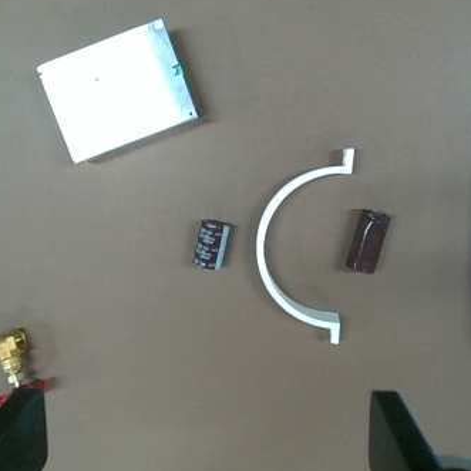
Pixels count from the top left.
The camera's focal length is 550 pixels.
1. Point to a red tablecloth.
Not in view
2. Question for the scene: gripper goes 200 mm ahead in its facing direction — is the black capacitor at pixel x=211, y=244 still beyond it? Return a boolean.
True
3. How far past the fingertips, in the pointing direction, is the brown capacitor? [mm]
389
